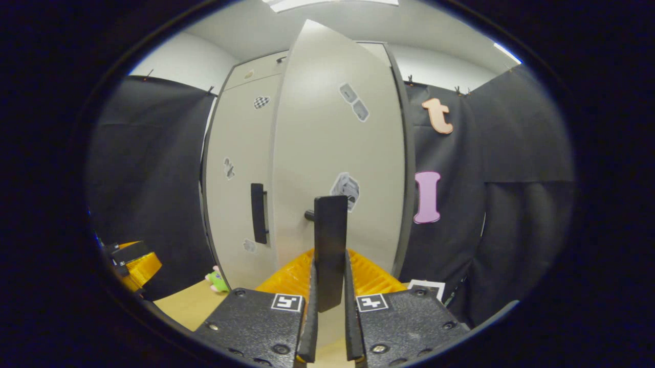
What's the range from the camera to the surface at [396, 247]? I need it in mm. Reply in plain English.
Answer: The depth of the surface at [396, 247] is 295 mm.
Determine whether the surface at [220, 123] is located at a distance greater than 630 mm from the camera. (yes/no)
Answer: no
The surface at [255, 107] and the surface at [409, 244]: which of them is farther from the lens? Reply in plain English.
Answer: Between the surface at [255, 107] and the surface at [409, 244], the object deeper in the scene is the surface at [409, 244].
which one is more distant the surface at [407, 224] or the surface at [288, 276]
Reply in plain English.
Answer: Of the surface at [407, 224] and the surface at [288, 276], the camera is farther from the surface at [407, 224].
